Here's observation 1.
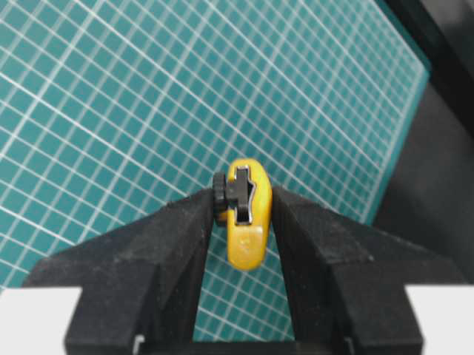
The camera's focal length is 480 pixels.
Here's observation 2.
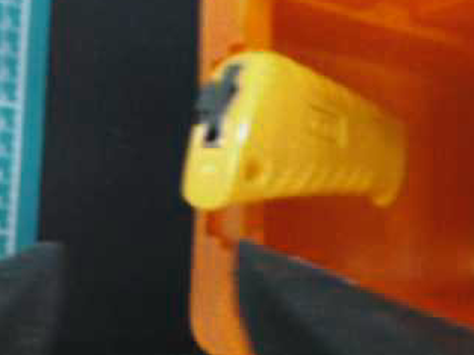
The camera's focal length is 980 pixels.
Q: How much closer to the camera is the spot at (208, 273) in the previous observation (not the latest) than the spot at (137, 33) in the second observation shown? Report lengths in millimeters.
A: 152 mm
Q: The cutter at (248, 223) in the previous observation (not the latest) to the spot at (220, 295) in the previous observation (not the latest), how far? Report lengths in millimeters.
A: 131 mm
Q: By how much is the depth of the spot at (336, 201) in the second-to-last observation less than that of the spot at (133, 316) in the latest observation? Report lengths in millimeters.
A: 92 mm
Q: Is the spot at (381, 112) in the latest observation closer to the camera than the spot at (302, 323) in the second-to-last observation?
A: no
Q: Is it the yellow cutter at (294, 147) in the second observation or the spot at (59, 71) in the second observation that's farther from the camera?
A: the spot at (59, 71) in the second observation
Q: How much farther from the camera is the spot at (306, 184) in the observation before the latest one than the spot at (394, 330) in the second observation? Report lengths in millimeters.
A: 192 mm
